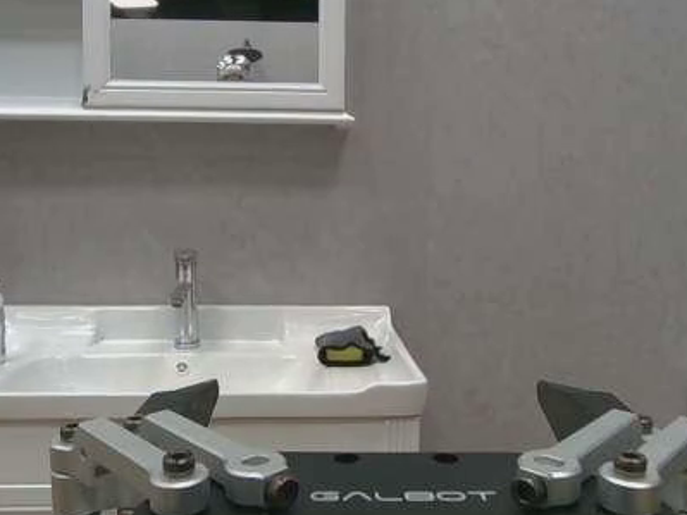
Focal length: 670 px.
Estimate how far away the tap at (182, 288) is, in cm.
131.9
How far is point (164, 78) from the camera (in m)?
1.26
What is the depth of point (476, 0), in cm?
136.9
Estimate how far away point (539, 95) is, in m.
1.39
